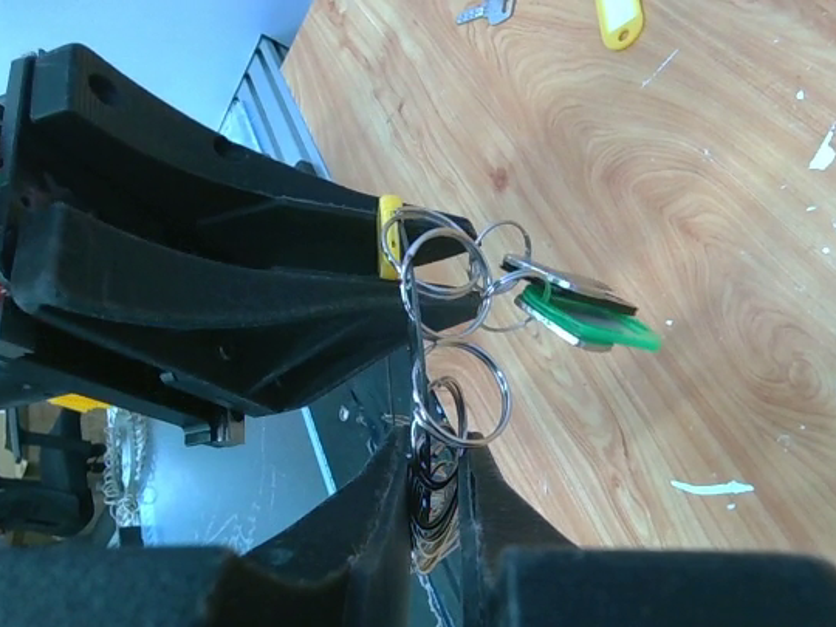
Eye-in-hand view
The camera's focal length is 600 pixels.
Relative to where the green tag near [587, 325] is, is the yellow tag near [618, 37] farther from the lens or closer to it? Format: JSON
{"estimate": "farther"}
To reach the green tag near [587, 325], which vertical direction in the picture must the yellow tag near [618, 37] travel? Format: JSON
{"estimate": "down"}
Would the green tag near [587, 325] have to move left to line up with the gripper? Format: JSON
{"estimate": true}
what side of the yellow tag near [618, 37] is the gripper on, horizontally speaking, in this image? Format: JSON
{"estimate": "left"}
